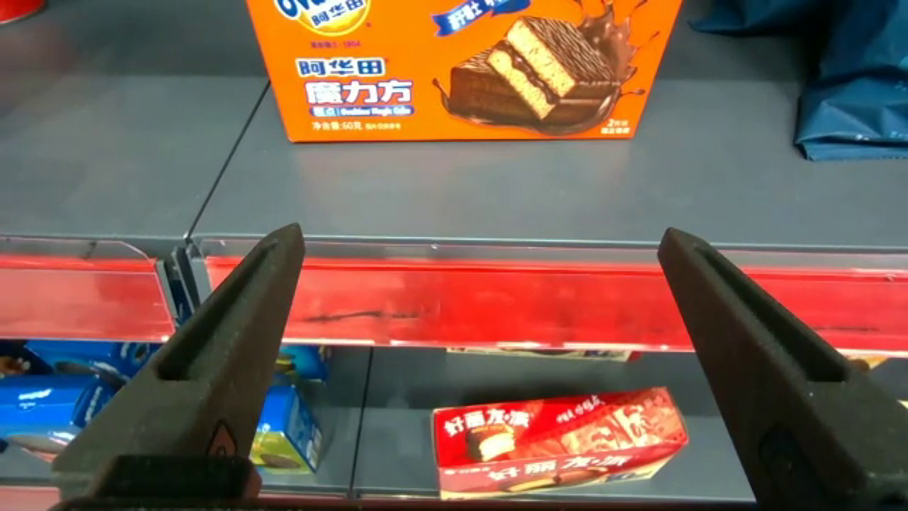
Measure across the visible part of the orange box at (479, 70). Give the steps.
True size: about 17.3 cm
Edge pixels: (270, 70), (656, 70)
Apparent size = 656 - 270 = 386 px
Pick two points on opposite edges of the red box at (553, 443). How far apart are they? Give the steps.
True size: about 23.8 cm
Edge pixels: (437, 455), (685, 430)
Apparent size = sqrt((685 - 437)^2 + (455 - 430)^2) = 249 px
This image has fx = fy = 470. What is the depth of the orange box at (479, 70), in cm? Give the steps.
Depth = focal length * true size / apparent size = 470 * 17.3 / 386 = 21.1 cm
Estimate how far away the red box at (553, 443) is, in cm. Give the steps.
Depth = focal length * true size / apparent size = 470 * 23.8 / 249 = 44.9 cm
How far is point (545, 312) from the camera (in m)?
0.20
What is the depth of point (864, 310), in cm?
19.3
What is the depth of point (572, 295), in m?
0.19
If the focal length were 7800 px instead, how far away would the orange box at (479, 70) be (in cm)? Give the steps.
Depth = focal length * true size / apparent size = 7800 * 17.3 / 386 = 349.6 cm
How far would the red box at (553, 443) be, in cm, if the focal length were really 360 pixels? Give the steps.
Depth = focal length * true size / apparent size = 360 * 23.8 / 249 = 34.4 cm
